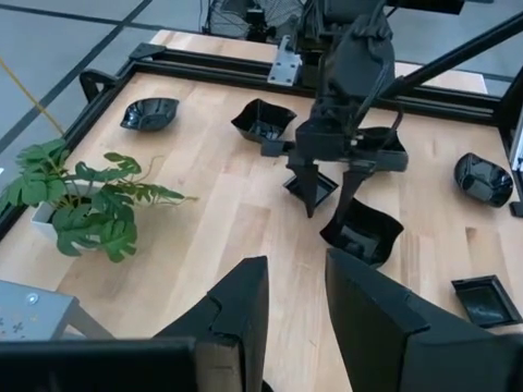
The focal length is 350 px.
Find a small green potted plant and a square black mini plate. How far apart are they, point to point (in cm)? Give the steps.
Small green potted plant: pixel (84, 199), depth ≈ 42.0 cm
Square black mini plate: pixel (490, 309), depth ≈ 42.2 cm
Gap in the image plane ≈ 50.7 cm
Depth gap = 42.2 − 42.0 = 0.2 cm
Total distance = √(gap in the image plane² + depth gap²) = √(50.7² + 0.2²) = 50.7 cm
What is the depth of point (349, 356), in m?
0.085
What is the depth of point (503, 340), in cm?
3.8
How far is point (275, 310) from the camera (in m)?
0.427
